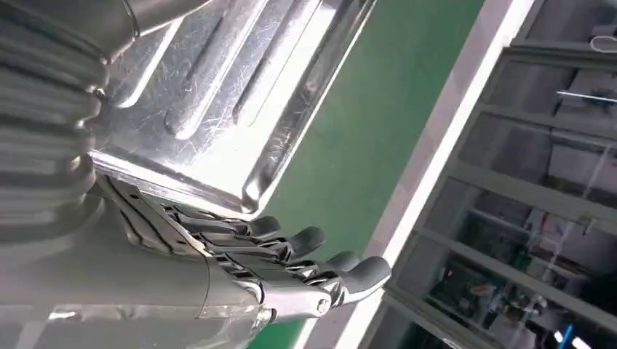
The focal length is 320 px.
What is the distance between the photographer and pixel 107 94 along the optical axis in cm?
18.0

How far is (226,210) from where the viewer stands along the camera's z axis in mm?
254

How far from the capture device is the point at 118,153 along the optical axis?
0.630 feet

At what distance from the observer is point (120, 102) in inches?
7.31

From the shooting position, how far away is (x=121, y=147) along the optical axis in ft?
0.63

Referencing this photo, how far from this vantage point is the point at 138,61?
186 millimetres
